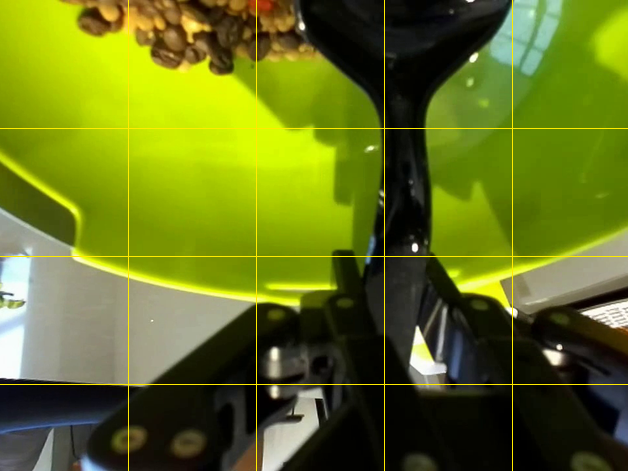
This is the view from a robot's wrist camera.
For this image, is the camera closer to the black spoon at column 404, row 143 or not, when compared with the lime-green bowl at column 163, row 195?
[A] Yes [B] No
A
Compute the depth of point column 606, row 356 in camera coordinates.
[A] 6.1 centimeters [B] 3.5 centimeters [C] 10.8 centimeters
C
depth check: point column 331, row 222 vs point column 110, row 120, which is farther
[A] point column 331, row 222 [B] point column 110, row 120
A
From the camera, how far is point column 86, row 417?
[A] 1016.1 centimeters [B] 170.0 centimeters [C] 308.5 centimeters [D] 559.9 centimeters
B
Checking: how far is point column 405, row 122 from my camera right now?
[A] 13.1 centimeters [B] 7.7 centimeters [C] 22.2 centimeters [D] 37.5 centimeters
A
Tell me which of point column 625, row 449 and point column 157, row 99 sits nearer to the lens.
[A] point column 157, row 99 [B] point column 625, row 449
B
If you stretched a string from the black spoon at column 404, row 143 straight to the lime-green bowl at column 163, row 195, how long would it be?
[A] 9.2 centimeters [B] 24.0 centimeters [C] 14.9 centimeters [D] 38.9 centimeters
A
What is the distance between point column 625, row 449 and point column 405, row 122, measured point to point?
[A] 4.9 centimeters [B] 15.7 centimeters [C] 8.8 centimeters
C
